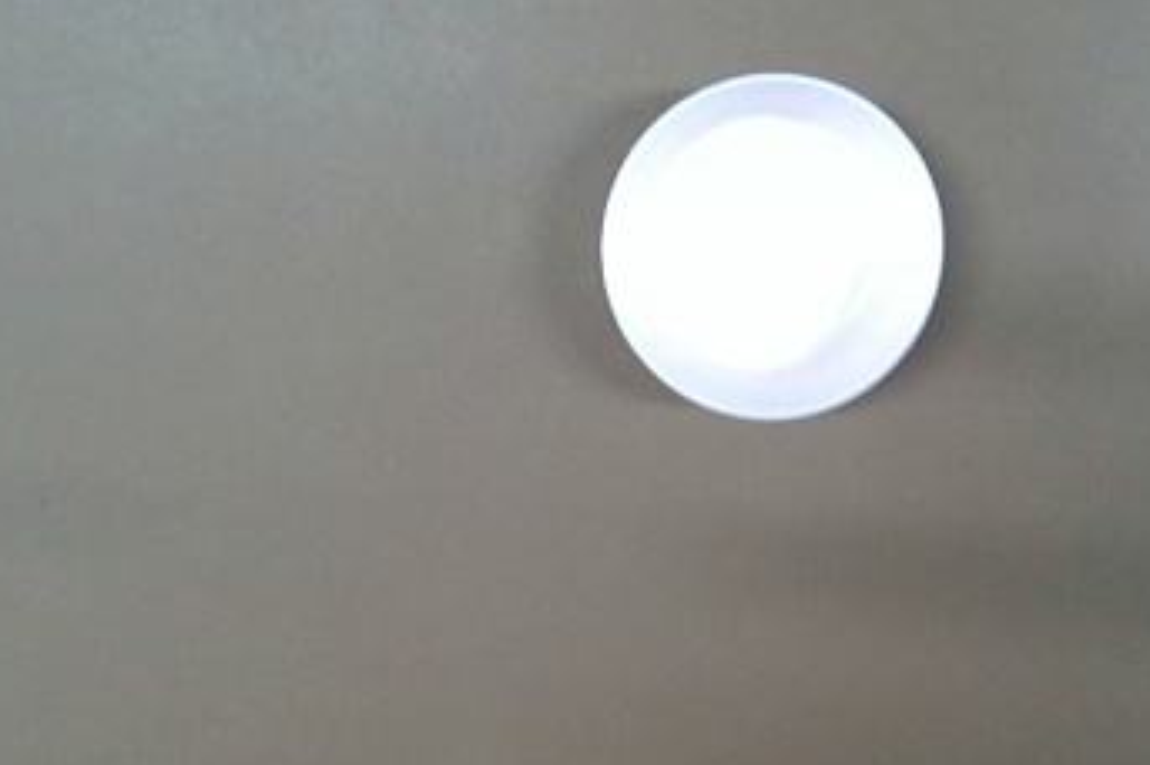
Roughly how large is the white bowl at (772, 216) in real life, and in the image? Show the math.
Physical span ≈ 12.4 cm
Opposite edges: (771, 75), (771, 417)
Span in the image = 417 - 75 = 342 px
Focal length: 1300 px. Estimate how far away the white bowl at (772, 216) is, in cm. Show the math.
Distance from the camera = focal length × physical span / span in the image = 1300 × 12.4 / 342 = 47.1 cm
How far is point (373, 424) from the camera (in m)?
0.515
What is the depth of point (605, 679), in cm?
53.9
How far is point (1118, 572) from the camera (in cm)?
52.3
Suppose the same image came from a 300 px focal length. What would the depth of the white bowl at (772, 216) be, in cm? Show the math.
Distance from the camera = focal length × physical span / span in the image = 300 × 12.4 / 342 = 10.9 cm
